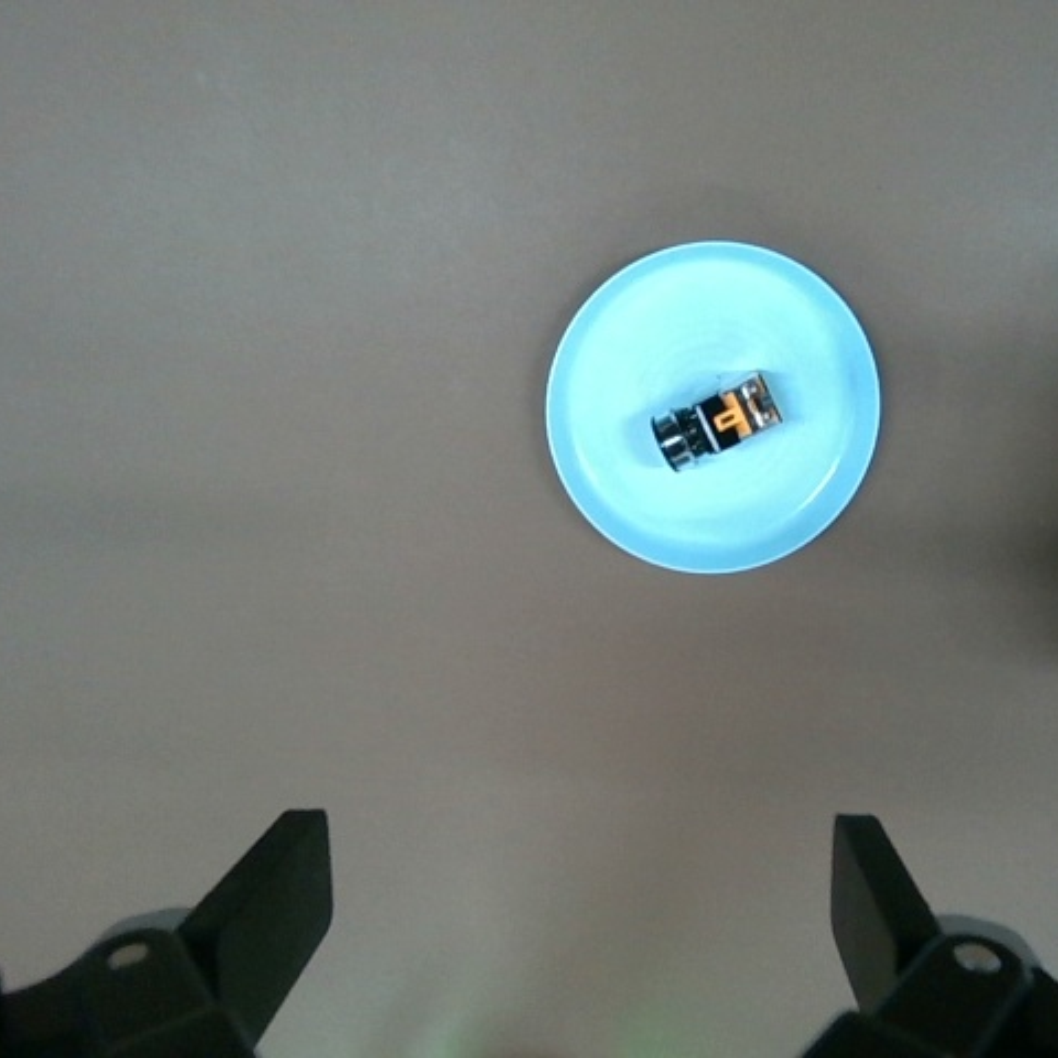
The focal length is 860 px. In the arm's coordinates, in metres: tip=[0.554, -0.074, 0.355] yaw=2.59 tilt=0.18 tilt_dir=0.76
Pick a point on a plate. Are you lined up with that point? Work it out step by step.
Plate: pixel (640, 497)
Where the gripper would land: (644, 489)
Error right in the image ≈ -0.002 m
Error up in the image ≈ -0.005 m
Image right, in the arm's axes = (cos(yaw), sin(yaw)) = (cos(2.59), sin(2.59)) = (-0.852, 0.524)
Image up, in the arm's axes = (-sin(yaw), cos(yaw)) = (-0.524, -0.852)
Move = error right * image right + error up * image up = -0.002 * (-0.852, 0.524) + (-0.005) * (-0.524, -0.852) = (0.004, 0.003) m
Target = tip + move = (0.554, -0.074) + (0.004, 0.003) = (0.558, -0.071) m
Distance to move = sqrt(0.004^2 + 0.003^2) = 0.005 m
Lined up (within 0.02 m)? 0.005 < 0.02, so yes
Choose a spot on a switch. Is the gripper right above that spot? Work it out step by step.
Switch: pixel (717, 424)
Where the gripper would land: (644, 489)
Error right in the image ≈ 0.042 m
Error up in the image ≈ 0.043 m
Image right, in the arm's axes = (cos(yaw), sin(yaw)) = (cos(2.59), sin(2.59)) = (-0.852, 0.524)
Image up, in the arm's axes = (-sin(yaw), cos(yaw)) = (-0.524, -0.852)
Move = error right * image right + error up * image up = 0.042 * (-0.852, 0.524) + 0.043 * (-0.524, -0.852) = (-0.058, -0.015) m
Target = tip + move = (0.554, -0.074) + (-0.058, -0.015) = (0.496, -0.089) m
Distance to move = sqrt((-0.058)^2 + (-0.015)^2) = 0.060 m
Lined up (within 0.02 m)? 0.060 >= 0.02, so no
